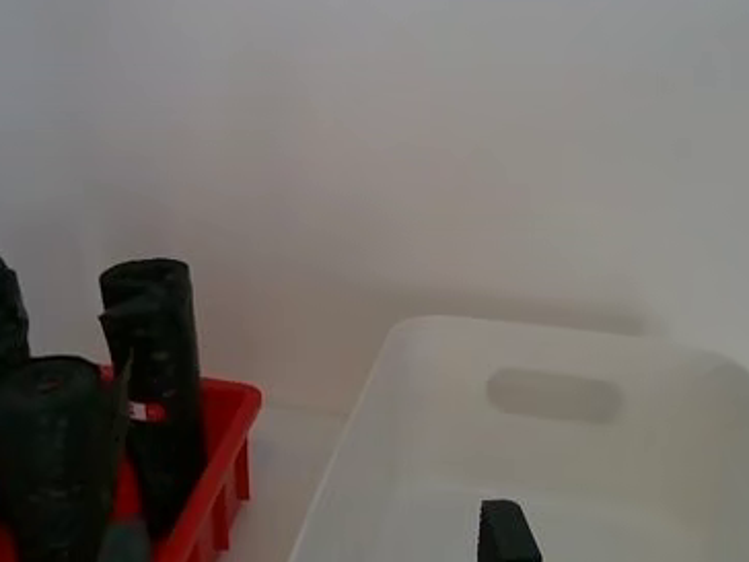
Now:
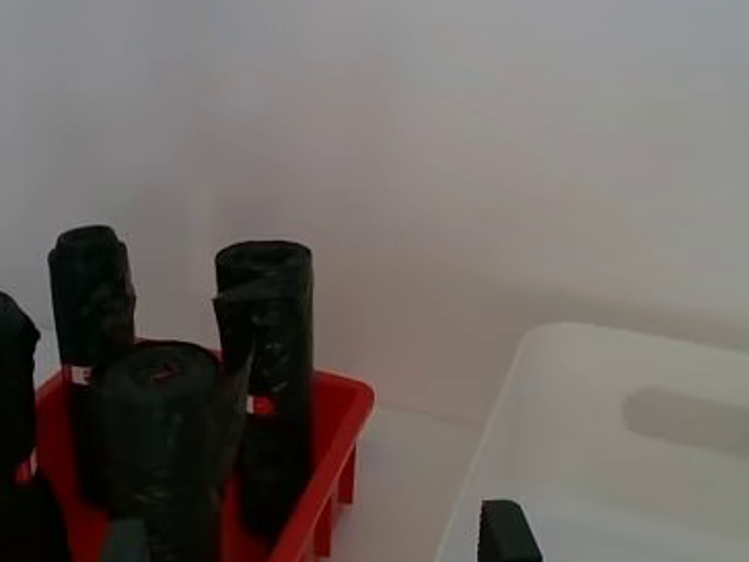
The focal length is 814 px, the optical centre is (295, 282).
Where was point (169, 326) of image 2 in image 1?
[69, 347]
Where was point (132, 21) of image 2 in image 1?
[12, 58]
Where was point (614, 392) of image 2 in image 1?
[474, 375]
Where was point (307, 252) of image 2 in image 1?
[184, 267]
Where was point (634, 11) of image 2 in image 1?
[467, 34]
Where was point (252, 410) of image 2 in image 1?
[143, 417]
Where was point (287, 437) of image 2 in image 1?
[179, 439]
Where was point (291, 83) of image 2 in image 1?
[167, 110]
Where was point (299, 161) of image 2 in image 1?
[181, 183]
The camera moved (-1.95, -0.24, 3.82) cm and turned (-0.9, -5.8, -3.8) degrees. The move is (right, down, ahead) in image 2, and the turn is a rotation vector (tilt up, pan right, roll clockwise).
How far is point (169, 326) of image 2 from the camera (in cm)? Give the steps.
Match in image 1: (69, 347)
Lens distortion: small
With the camera's turn undone = (69, 347) rotated by (0.9, 5.8, 3.8) degrees = (152, 321)
Shift in x = 152 − 169 = -17 px
Pixels from centre = 152 − 295 = -143 px
Depth = (focal length × move right − pixels from centre × move ahead) / shift = (814 × (-1.95) − (-143) × 3.82) / (-17) = (-1587.3 − (-546.26)) / (-17) = -1041.04 / (-17) = 61.2 cm
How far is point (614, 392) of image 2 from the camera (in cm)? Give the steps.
Match in image 1: (474, 375)
Lens distortion: small
With the camera's turn undone = (474, 375) rotated by (0.9, 5.8, 3.8) degrees = (556, 379)
Shift in x = 556 − 614 = -58 px
Pixels from centre = 556 − 295 = 261 px
Depth = (focal length × move right − pixels from centre × move ahead) / shift = (814 × (-1.95) − 261 × 3.82) / (-58) = (-1587.3 − 997.02) / (-58) = -2584.32 / (-58) = 44.6 cm
